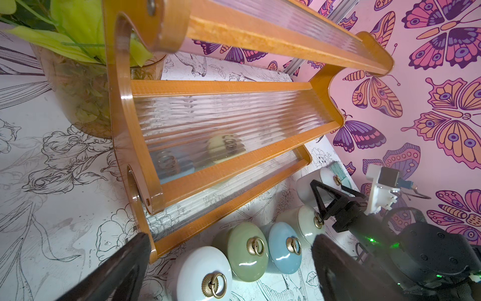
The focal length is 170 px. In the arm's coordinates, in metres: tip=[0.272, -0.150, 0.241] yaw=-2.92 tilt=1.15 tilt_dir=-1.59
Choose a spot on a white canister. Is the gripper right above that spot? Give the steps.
White canister: pixel (199, 277)
Where the gripper would land: (162, 263)
Offset right in the image ≈ 0.034 m
Offset up in the image ≈ -0.017 m
Image right, in the arm's axes = (cos(yaw), sin(yaw)) = (cos(-2.92), sin(-2.92)) = (-0.976, -0.220)
Image up, in the arm's axes = (-sin(yaw), cos(yaw)) = (0.220, -0.976)
Move = offset right * image right + offset up * image up = 0.034 * (-0.976, -0.220) + (-0.017) * (0.220, -0.976) = (-0.037, 0.009) m
Target = tip + move = (0.272, -0.150) + (-0.037, 0.009) = (0.235, -0.141) m
Length of the move = sqrt((-0.037)^2 + 0.009^2) = 0.038 m
Lined up (within 0.02 m)? 0.038 >= 0.02, so no
